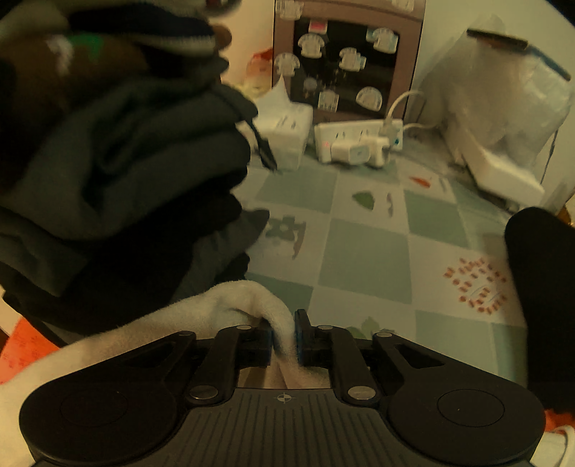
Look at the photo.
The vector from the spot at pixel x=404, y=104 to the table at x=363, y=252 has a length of 14.2 inches.
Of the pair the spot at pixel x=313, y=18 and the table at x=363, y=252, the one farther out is the spot at pixel x=313, y=18.
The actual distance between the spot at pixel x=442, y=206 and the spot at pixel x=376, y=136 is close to 6.0 inches.
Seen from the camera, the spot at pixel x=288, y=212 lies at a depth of 12.3 inches.
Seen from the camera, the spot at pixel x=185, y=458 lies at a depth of 1.4 inches.
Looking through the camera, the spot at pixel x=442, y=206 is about 13.7 inches away.
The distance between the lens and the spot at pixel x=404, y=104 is 17.2 inches.
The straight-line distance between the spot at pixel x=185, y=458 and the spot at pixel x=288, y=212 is 11.4 inches.
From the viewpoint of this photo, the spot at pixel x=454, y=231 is 12.2 inches away.
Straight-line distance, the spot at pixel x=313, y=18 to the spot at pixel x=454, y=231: 17.0 inches.
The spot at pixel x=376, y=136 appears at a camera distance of 15.4 inches.
